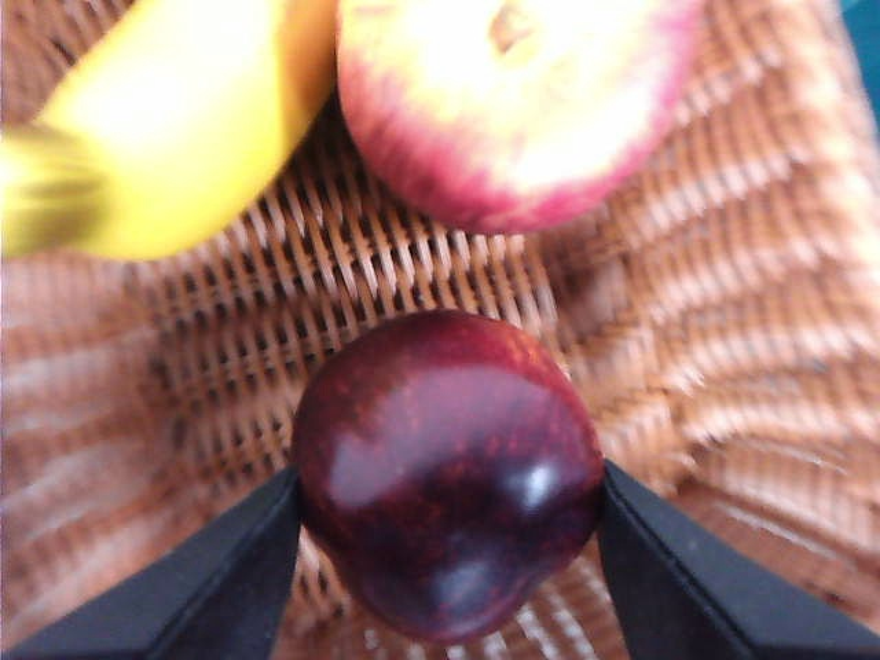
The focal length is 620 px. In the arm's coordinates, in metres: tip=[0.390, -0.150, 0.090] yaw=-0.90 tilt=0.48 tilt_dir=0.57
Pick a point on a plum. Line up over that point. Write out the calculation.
Plum: at (447, 476)
Going straight down, the gripper lands at: (455, 481)
Error right in the image ≈ -0.003 m
Error up in the image ≈ 0.003 m
Image right, in the arm's axes = (cos(yaw), sin(yaw)) = (cos(-0.90), sin(-0.90)) = (0.622, -0.783)
Image up, in the arm's axes = (-sin(yaw), cos(yaw)) = (0.783, 0.622)
Move = error right × image right + error up × image up = -0.003 × (0.622, -0.783) + 0.003 × (0.783, 0.622) = (0.000, 0.004) m
Goal = tip + move = (0.390, -0.150) + (0.000, 0.004) = (0.390, -0.146) m
Length of the move = √(0.000² + 0.004²) = 0.004 m
Lined up before the move (within 0.02 m)? 0.004 < 0.02, so yes
